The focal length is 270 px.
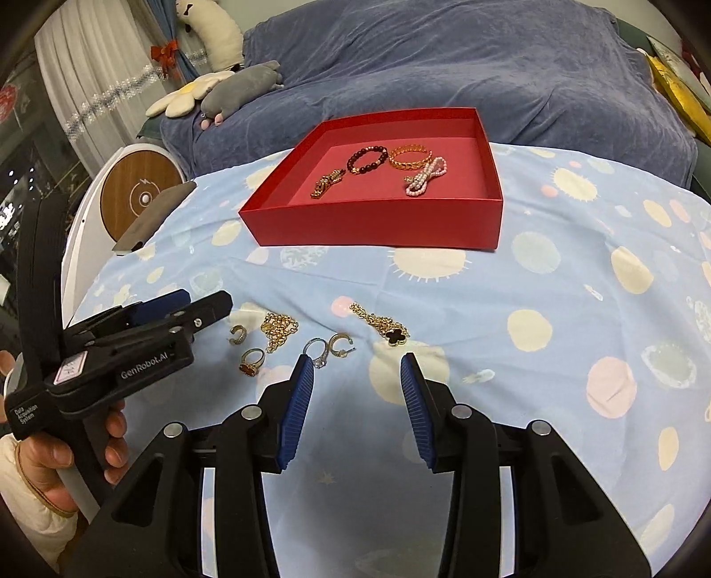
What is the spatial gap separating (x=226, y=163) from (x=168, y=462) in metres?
1.186

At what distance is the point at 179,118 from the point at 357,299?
1.353 metres

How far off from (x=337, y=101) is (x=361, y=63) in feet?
1.257

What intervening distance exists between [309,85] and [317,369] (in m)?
1.160

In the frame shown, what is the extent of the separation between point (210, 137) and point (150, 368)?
120.4 centimetres

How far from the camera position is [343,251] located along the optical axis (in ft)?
0.811

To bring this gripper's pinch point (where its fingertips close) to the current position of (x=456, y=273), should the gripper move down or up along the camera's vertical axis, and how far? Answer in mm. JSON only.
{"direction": "up", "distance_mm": 48}

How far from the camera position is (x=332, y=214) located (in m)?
0.223

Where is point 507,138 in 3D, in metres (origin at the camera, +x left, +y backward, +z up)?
(-0.429, -0.601, 0.422)

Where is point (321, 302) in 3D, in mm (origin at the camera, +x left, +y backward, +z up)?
(27, -212, -11)

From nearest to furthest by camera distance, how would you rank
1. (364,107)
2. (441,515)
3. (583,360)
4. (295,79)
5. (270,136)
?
(441,515) → (583,360) → (364,107) → (270,136) → (295,79)

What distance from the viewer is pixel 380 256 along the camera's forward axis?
23.3cm

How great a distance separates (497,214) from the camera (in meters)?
0.174

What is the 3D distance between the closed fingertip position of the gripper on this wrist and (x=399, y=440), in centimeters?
5.9

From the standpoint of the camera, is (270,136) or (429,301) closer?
(429,301)

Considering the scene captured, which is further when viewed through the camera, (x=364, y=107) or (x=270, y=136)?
(x=270, y=136)

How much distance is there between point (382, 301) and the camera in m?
0.204

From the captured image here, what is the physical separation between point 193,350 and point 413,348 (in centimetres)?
19.6

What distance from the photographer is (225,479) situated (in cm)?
4.9

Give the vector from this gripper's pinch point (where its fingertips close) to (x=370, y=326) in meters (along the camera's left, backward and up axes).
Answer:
(-0.009, -0.064, 0.010)

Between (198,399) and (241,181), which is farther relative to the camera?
(241,181)

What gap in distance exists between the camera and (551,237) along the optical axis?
19.9cm

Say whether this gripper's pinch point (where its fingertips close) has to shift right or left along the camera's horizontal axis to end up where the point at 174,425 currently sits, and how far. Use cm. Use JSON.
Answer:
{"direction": "left", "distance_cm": 5.8}

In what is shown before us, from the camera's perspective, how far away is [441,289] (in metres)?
0.198

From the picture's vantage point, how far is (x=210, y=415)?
17.6cm

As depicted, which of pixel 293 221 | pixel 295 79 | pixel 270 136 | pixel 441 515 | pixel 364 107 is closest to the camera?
pixel 441 515

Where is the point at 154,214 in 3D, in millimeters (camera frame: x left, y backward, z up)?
(426, -449, 158)
